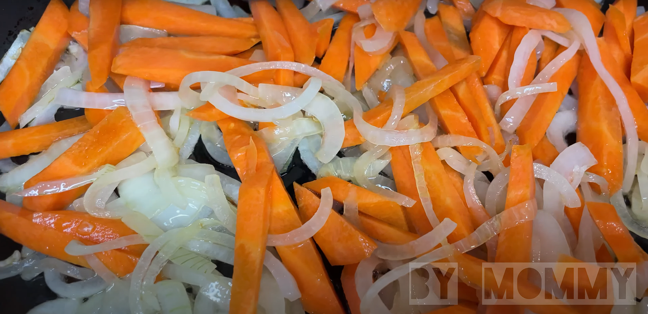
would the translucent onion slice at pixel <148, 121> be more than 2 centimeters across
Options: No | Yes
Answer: No
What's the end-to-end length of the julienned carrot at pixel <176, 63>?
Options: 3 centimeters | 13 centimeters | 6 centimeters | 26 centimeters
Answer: 6 centimeters
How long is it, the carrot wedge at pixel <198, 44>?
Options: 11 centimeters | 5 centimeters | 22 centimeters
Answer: 5 centimeters
